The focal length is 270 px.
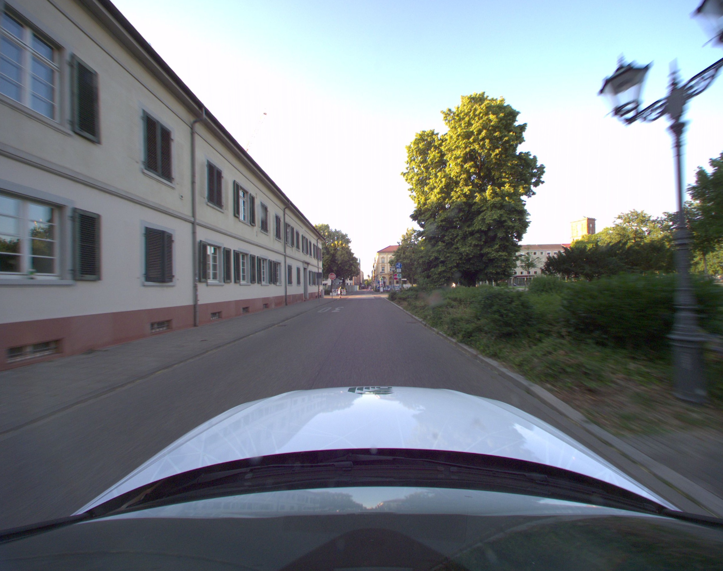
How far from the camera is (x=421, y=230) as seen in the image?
27.8 m

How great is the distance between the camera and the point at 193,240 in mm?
10262

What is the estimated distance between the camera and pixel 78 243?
6.20 metres

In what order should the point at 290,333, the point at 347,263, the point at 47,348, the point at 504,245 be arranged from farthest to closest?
the point at 347,263
the point at 504,245
the point at 290,333
the point at 47,348

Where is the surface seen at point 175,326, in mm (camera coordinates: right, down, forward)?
(-6531, 1447, 9236)

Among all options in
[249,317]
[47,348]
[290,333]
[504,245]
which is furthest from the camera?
[504,245]

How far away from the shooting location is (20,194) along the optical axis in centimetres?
521

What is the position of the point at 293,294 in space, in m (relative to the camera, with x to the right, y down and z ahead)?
(-6.47, 0.92, 23.96)

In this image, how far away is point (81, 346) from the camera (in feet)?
20.4

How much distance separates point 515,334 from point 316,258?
31366mm

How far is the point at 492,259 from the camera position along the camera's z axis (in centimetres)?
2437

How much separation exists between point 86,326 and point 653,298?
35.7 ft

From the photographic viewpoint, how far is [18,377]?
4744mm

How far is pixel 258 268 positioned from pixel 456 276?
16.9 metres

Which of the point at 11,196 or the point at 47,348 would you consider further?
the point at 47,348

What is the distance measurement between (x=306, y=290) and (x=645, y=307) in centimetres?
2782

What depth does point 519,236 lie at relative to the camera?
24.5m

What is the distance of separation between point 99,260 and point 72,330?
172 cm

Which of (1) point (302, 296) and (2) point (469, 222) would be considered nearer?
(2) point (469, 222)

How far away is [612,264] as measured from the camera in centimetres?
2490

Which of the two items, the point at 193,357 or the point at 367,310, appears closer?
the point at 193,357

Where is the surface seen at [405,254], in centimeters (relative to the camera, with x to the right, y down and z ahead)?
(1029, -779, 7176)

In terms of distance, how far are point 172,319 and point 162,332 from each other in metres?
0.52
